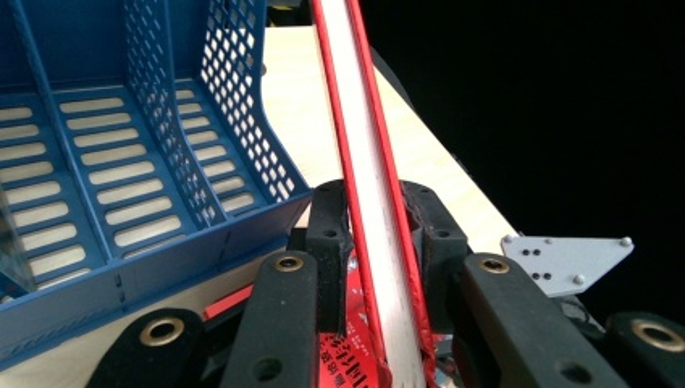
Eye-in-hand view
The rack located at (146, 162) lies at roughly 0.37 m from the camera.
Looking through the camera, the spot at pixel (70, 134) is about 0.35 m away.
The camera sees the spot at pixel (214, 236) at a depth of 0.27 m.
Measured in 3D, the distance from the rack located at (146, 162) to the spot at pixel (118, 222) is 0.08 m.
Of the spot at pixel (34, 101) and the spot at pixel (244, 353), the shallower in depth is the spot at pixel (244, 353).
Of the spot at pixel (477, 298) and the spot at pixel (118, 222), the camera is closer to the spot at pixel (477, 298).
